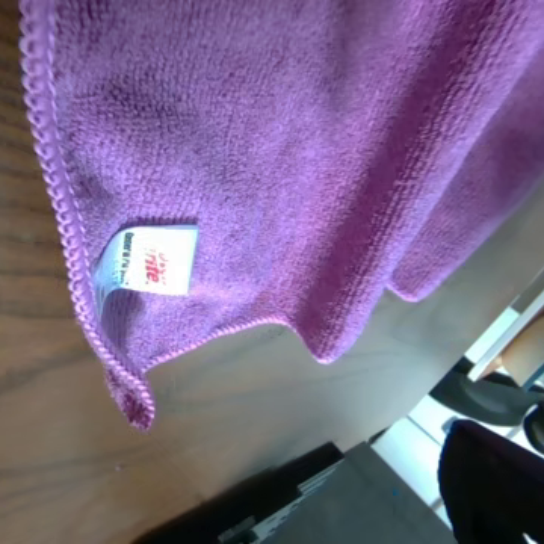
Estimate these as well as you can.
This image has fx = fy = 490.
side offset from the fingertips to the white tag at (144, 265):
1.5 centimeters left.
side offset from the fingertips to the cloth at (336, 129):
4.1 centimeters right.
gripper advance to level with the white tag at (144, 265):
4.6 centimeters.
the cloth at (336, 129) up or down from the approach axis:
Up.
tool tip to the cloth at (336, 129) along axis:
8.0 centimeters.
